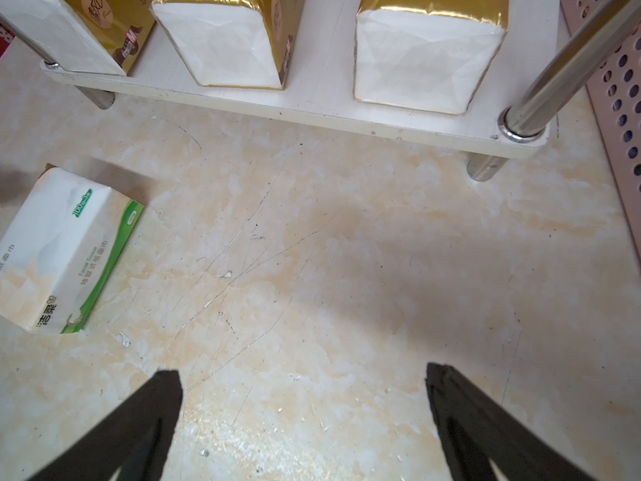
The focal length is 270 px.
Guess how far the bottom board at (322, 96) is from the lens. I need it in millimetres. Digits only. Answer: 234
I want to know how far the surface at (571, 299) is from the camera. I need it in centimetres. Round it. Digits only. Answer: 24
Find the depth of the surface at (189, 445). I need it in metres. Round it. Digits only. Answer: 0.23
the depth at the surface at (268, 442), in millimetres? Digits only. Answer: 225
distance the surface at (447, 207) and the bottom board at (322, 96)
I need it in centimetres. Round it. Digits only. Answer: 15
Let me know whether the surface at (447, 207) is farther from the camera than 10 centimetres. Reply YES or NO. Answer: YES
